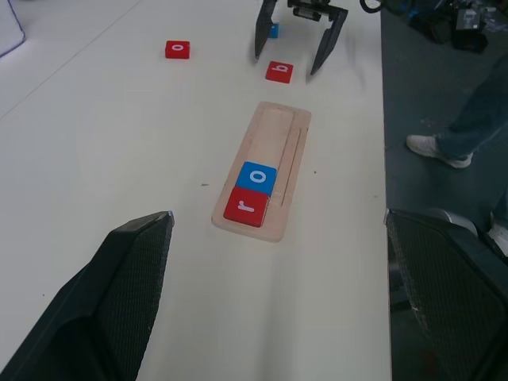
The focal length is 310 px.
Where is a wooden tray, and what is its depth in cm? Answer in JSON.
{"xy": [275, 135], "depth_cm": 33.8}
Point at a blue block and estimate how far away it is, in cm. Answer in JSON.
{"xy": [256, 178], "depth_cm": 29.2}
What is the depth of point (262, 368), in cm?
19.9
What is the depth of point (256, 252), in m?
0.251
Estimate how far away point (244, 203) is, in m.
0.274
